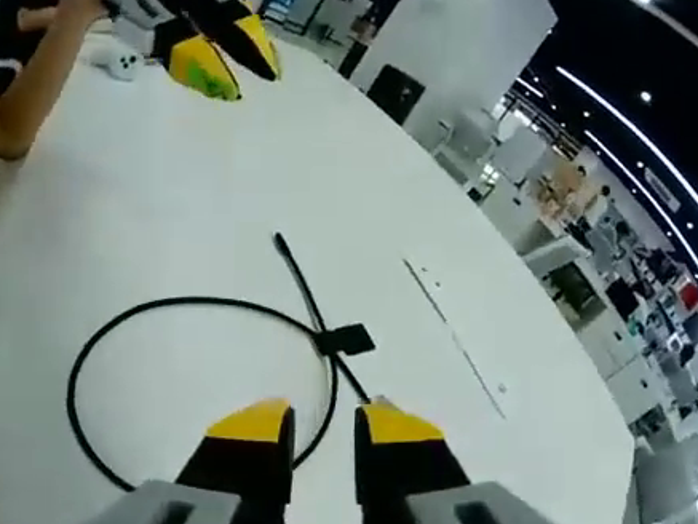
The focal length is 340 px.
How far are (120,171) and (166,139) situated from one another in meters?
0.119

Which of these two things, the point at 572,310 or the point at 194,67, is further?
the point at 572,310

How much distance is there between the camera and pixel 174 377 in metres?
0.228

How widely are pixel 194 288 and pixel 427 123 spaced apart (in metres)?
2.846

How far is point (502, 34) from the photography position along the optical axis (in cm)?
226.9

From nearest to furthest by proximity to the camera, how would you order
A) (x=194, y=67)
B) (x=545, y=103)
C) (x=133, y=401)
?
(x=194, y=67), (x=133, y=401), (x=545, y=103)

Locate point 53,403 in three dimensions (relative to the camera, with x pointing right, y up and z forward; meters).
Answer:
(-0.202, -0.106, 0.151)

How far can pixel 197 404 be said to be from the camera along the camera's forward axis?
224mm

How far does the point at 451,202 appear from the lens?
926mm

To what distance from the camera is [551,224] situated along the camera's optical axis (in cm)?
217.5

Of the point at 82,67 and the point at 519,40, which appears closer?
the point at 82,67

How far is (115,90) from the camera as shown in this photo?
1.429 feet

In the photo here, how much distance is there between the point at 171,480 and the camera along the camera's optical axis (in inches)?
6.80

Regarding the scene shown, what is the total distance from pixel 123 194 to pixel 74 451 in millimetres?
280

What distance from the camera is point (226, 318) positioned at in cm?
29.4

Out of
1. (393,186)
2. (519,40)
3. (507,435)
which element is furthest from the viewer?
(519,40)

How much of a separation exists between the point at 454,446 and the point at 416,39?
123.94 inches

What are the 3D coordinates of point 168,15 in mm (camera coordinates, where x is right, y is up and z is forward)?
(-105, 147, 138)

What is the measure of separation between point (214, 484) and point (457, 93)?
3124mm

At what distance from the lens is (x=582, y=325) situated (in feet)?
6.491

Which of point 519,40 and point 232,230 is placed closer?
point 232,230

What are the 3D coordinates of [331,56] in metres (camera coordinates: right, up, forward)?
(-0.263, 3.796, 5.388)

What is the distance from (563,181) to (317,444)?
3083 mm
